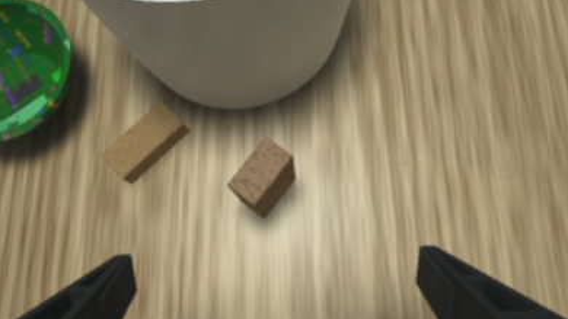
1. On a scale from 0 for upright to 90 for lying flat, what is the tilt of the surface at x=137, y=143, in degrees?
About 90°
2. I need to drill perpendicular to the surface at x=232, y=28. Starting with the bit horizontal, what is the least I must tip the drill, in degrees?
About 1°
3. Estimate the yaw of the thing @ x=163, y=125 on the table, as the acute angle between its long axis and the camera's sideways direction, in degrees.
About 44°
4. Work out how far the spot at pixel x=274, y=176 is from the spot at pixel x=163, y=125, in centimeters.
About 9.4 centimetres
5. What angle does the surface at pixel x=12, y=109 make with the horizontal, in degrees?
About 0°
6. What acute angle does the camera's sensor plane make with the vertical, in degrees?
About 73°
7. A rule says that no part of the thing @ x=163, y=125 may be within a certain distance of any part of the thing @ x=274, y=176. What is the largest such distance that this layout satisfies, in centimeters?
About 5.9 centimetres
